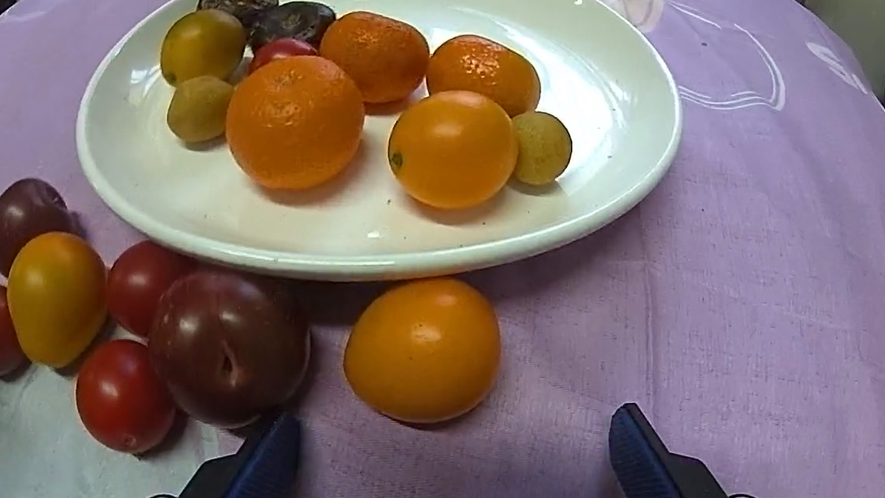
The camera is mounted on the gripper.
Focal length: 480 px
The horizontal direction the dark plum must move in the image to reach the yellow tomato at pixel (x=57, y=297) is left.
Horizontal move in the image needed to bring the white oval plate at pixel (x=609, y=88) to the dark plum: left.
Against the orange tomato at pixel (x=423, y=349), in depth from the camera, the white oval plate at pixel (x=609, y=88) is farther.
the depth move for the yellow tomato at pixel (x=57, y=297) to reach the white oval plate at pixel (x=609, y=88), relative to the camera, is farther
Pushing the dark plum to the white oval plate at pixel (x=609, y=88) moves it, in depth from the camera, farther
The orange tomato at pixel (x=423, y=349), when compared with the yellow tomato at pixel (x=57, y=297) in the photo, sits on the right.
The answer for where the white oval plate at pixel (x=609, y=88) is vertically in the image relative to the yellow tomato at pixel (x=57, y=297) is up.
